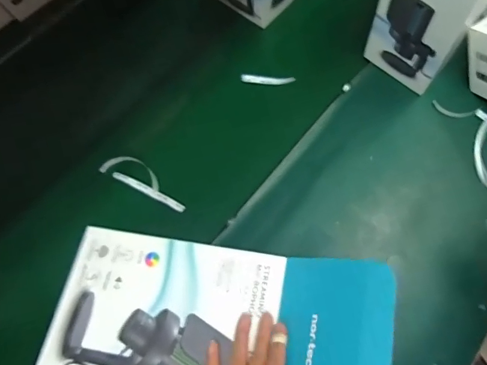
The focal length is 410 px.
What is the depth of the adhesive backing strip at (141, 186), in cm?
60.5
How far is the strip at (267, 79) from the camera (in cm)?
67.3
